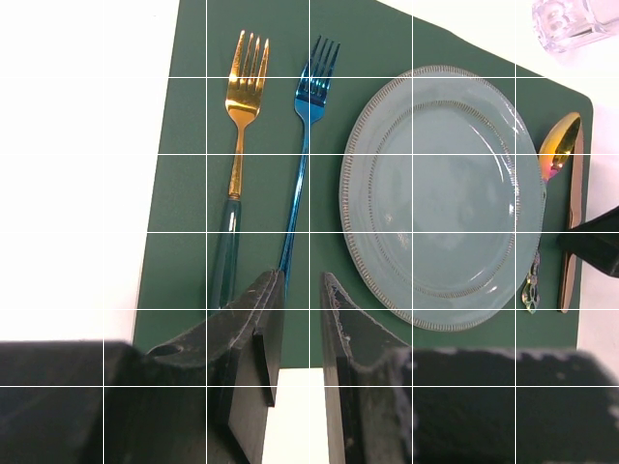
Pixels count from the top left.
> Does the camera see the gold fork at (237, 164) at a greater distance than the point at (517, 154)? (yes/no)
No.
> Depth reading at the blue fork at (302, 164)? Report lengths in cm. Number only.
27.7
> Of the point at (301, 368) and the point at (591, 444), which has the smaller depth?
point at (591, 444)
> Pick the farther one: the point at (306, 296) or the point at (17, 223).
point at (306, 296)
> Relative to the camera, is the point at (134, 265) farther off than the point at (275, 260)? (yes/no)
No.
